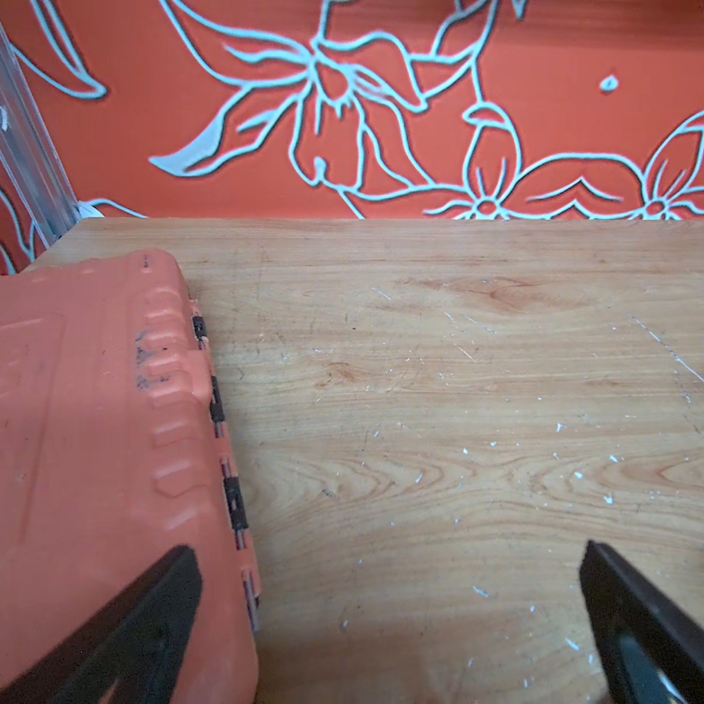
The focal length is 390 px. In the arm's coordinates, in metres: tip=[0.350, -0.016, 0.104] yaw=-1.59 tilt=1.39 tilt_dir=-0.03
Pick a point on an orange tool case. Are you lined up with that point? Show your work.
Orange tool case: pixel (25, 458)
Going straight down, the gripper lands at: (380, 685)
Error right in the image ~ -0.139 m
Error up in the image ~ 0.051 m
Image right, in the arm's axes = (cos(yaw), sin(yaw)) = (cos(-1.59), sin(-1.59)) = (-0.019, -1.000)
Image up, in the arm's axes = (-sin(yaw), cos(yaw)) = (1.000, -0.019)
Move = error right * image right + error up * image up = -0.139 * (-0.019, -1.000) + 0.051 * (1.000, -0.019) = (0.054, 0.138) m
Target = tip + move = (0.350, -0.016) + (0.054, 0.138) = (0.404, 0.122) m
Distance to move = sqrt(0.054**2 + 0.138**2) = 0.148 m
Lined up (within 0.02 m)? 0.148 >= 0.02, so no
